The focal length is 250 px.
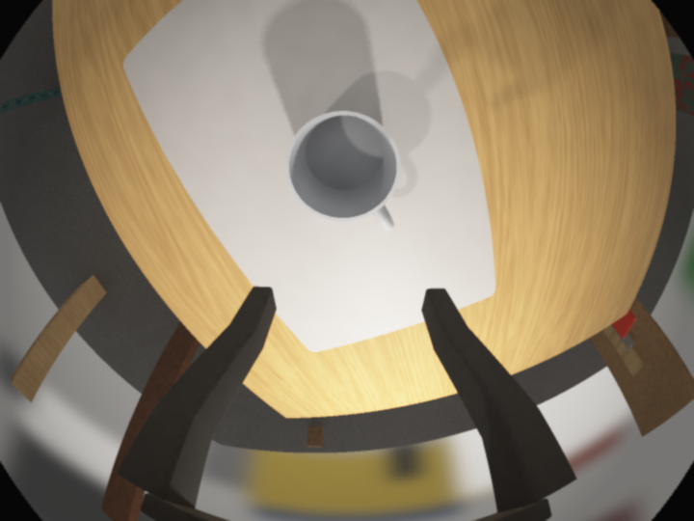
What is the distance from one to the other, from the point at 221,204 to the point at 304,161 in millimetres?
124

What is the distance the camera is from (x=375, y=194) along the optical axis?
22.0cm

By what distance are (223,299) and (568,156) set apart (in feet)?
1.862

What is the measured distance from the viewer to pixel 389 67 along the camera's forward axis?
0.196 metres

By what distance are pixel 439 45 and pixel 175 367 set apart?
5.665ft

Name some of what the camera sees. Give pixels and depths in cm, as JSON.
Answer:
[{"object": "mug", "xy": [344, 167], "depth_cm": 25.4}]

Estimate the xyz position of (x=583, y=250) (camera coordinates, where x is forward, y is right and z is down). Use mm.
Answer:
(309, 432, -18)

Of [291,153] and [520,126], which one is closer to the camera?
[291,153]

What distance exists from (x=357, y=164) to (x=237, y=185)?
5.59 inches

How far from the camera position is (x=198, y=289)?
359 millimetres

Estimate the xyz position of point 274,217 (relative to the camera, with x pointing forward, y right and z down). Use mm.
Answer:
(291, -88, -52)

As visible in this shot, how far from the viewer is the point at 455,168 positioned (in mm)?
254

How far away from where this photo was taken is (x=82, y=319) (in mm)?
1165

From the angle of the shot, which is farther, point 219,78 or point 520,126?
point 520,126

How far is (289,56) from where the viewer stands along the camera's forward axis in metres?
0.189

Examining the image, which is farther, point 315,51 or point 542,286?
point 542,286

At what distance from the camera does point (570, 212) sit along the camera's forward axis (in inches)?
10.74

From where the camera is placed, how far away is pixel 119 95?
180 mm
